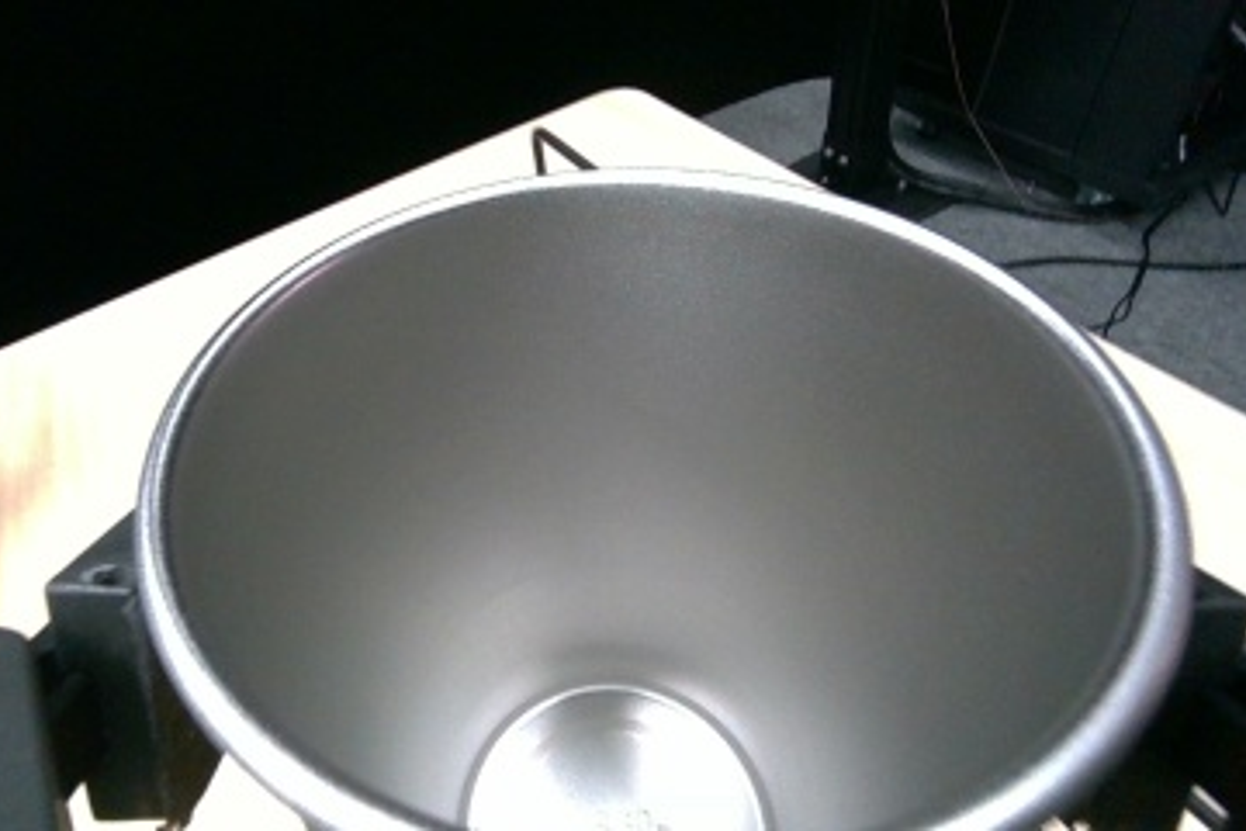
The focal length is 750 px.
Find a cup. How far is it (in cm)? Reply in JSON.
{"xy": [652, 517], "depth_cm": 10.8}
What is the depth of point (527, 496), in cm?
10.6
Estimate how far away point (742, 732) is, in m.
0.113
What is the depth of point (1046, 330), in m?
0.063
